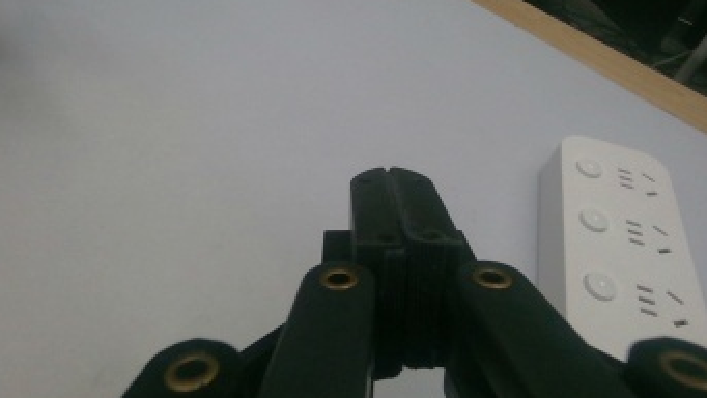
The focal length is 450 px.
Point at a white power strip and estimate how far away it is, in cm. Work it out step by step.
Position in the image: (616, 278)
Edges: (539, 271), (683, 232)
Span in pixels = sqrt((683 - 539)**2 + (271 - 232)**2) = 149 px
Real span ~ 7.9 cm
Depth = focal length * real span / span in pixels = 450 * 7.9 / 149 = 23.9 cm
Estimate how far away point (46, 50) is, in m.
0.34
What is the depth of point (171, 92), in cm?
32.6
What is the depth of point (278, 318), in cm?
22.0
